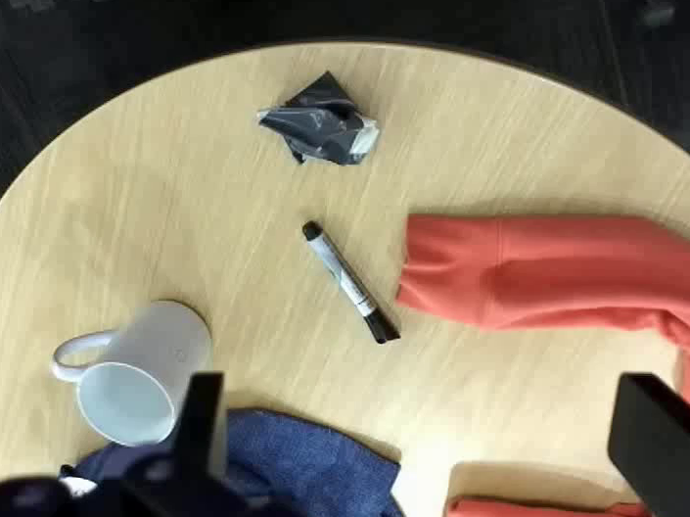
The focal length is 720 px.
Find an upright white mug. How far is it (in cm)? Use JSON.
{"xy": [167, 344], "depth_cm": 64.6}
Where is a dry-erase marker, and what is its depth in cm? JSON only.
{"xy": [346, 278], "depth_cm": 63.7}
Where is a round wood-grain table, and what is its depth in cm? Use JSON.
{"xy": [178, 198], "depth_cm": 64.2}
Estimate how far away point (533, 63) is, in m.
1.240
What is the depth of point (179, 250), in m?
0.667
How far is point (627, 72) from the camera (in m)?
1.225
